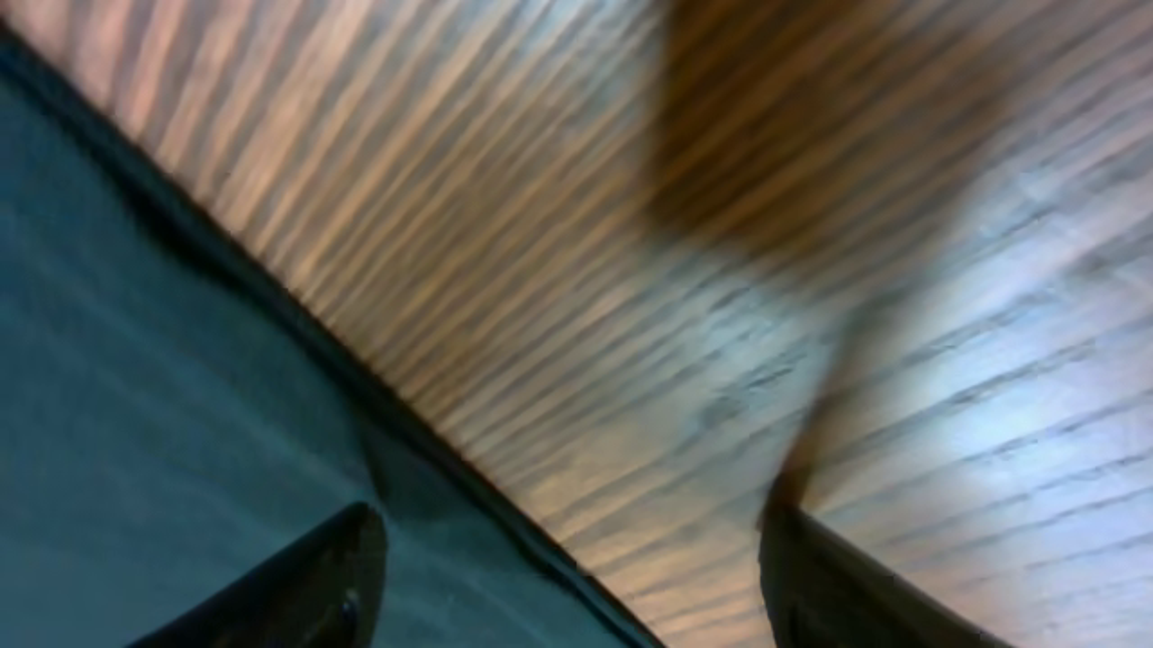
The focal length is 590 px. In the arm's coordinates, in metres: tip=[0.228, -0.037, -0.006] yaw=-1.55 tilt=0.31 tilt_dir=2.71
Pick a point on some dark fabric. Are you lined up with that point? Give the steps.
Dark fabric: at (202, 425)
Going straight down, the gripper lands at: (576, 497)
Error right in the picture: about -0.065 m
Error up in the picture: about 0.009 m
Picture right, in the arm's axes = (cos(yaw), sin(yaw)) = (cos(-1.55), sin(-1.55)) = (0.021, -1.000)
Picture up, in the arm's axes = (-sin(yaw), cos(yaw)) = (1.000, 0.021)
Move = error right * picture right + error up * picture up = -0.065 * (0.021, -1.000) + 0.009 * (1.000, 0.021) = (0.008, 0.065) m
New position = tip + move = (0.228, -0.037) + (0.008, 0.065) = (0.236, 0.028) m
Length of the move = sqrt(0.008^2 + 0.065^2) = 0.065 m
Lined up (within 0.02 m)? 0.065 >= 0.02, so no
